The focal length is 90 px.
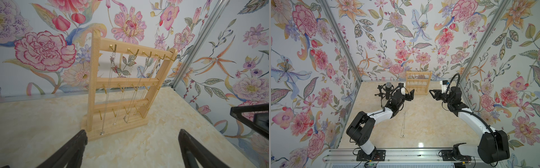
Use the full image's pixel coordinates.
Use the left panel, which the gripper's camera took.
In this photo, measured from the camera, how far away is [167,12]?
1.382 feet

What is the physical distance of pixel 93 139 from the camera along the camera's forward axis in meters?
0.284

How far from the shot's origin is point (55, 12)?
269 millimetres

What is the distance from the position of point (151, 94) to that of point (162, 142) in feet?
0.555

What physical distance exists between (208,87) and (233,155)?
1.071 feet

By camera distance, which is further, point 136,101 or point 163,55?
point 136,101

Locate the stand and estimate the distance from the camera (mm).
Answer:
[93,81], 206 mm

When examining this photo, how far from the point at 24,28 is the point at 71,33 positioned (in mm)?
111

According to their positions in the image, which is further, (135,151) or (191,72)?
(191,72)

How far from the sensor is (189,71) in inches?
26.87

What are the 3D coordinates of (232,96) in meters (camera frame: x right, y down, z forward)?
(0.522, 0.070, 0.494)

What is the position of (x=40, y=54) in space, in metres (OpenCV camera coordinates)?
(-0.302, -0.084, 0.306)

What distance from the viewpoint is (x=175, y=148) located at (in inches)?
13.50

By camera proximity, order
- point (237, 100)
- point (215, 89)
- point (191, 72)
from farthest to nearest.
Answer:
point (191, 72) > point (215, 89) > point (237, 100)

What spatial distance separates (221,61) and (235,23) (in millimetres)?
182

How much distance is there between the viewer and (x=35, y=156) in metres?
0.224

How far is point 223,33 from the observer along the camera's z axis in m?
0.521

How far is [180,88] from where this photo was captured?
2.447ft
